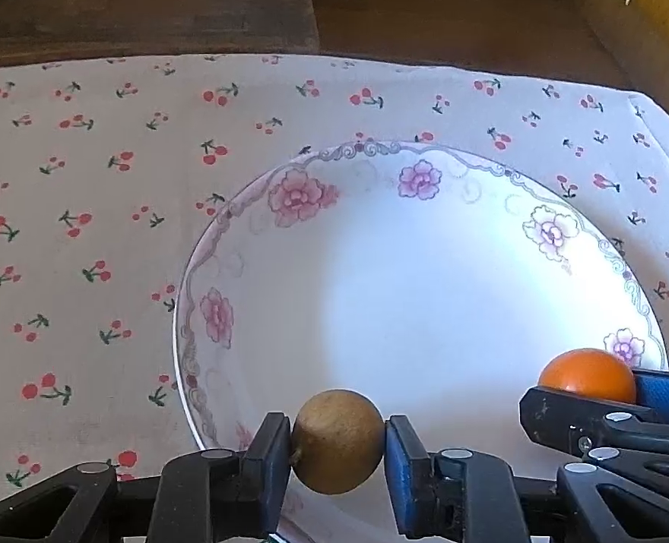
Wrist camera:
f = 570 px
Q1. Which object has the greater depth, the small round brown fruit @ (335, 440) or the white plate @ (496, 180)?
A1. Comparing the white plate @ (496, 180) and the small round brown fruit @ (335, 440), the more distant object is the white plate.

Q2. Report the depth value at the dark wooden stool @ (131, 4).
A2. From the viewpoint of this photo, the dark wooden stool @ (131, 4) is 35.1 centimetres away.

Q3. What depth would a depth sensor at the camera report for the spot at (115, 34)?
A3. The estimated depth of the spot at (115, 34) from the camera is 32.8 centimetres.

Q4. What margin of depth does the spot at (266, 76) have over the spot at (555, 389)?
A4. Compared with the spot at (555, 389), the spot at (266, 76) is farther from the lens by 14.2 centimetres.

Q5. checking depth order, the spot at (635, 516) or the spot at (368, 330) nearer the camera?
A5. Comparing how far the spot at (635, 516) and the spot at (368, 330) are from the camera, the nearer is the spot at (635, 516).

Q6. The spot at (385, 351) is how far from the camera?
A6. The image puts the spot at (385, 351) at a depth of 22.0 centimetres.

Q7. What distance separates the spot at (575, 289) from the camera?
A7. From where the picture was taken, the spot at (575, 289) is about 23.5 centimetres away.

